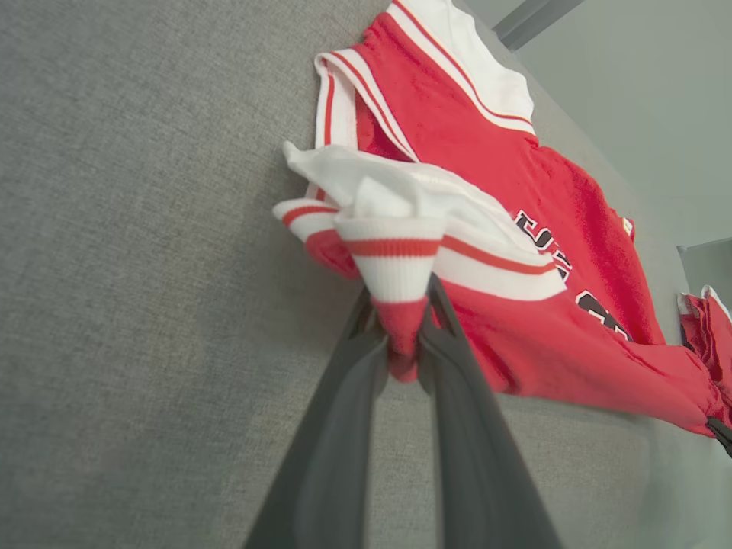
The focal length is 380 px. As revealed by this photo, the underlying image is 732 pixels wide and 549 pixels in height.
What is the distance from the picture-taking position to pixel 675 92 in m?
0.668

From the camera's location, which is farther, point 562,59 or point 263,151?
point 562,59

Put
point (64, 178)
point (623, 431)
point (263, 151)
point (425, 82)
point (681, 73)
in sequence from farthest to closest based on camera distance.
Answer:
1. point (681, 73)
2. point (623, 431)
3. point (425, 82)
4. point (263, 151)
5. point (64, 178)

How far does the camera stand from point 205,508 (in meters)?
0.144

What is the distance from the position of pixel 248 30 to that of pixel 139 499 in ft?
0.672

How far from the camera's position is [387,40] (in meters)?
0.223

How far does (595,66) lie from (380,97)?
693 millimetres

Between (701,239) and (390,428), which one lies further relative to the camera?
(701,239)

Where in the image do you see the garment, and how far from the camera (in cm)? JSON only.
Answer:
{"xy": [499, 164], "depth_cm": 26.3}

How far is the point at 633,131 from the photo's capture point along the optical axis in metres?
0.770

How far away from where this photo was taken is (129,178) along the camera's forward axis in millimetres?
141

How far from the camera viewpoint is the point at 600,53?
0.636 m

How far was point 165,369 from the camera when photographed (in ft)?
0.459

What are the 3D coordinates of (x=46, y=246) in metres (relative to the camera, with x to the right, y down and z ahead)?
(-0.105, -0.009, 0.125)

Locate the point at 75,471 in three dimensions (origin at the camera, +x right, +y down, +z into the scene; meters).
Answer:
(-0.095, 0.064, 0.125)

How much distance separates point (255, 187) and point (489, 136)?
0.600 ft

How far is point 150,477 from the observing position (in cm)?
13.5
